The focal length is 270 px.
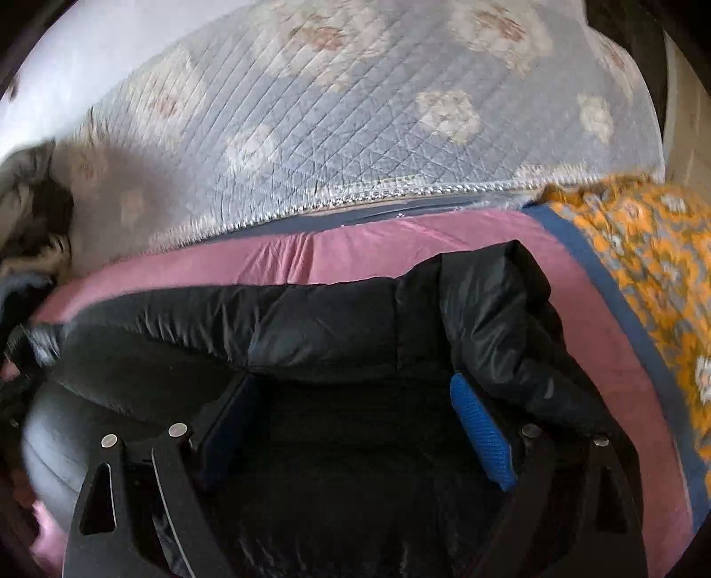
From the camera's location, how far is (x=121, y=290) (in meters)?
0.28

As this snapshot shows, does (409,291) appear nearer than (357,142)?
Yes

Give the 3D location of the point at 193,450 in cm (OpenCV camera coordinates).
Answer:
(-4.8, 4.5, 6.1)

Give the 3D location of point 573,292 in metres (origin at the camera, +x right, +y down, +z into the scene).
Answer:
(0.189, -0.005, 0.178)

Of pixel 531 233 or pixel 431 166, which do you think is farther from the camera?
pixel 431 166

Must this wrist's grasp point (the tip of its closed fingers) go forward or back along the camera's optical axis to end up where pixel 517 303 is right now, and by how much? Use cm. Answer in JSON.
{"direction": "back", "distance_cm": 4.1}

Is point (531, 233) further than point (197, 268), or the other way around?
point (197, 268)

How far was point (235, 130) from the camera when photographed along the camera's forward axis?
33.5 centimetres

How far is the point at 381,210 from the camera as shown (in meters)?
0.33

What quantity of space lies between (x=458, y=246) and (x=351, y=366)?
0.578 ft

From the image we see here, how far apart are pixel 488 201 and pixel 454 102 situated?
157 mm

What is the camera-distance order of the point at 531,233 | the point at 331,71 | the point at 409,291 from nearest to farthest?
the point at 409,291 → the point at 531,233 → the point at 331,71

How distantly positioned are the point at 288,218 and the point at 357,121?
17.0 cm

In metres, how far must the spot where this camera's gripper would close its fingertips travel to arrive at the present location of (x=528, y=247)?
0.21

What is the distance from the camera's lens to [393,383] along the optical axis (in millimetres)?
116

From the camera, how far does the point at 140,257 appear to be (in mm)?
349

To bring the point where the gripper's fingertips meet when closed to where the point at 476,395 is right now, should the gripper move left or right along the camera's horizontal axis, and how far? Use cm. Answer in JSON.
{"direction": "right", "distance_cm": 4.3}

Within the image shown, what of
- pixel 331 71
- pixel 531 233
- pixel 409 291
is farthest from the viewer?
pixel 331 71

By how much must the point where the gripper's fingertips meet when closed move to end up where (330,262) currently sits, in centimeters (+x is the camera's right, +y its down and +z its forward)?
(-2.5, -7.1, 13.9)

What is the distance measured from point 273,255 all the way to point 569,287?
0.30 metres

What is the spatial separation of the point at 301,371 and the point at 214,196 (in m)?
0.36

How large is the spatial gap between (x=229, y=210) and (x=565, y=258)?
16.75 inches

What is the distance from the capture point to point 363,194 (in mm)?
333

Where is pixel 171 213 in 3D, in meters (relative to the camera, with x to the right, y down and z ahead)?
(-0.315, -0.145, 0.375)

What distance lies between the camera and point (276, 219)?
34.7 centimetres

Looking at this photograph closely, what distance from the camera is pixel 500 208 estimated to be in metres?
0.31

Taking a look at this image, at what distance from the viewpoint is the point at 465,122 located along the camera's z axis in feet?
1.01
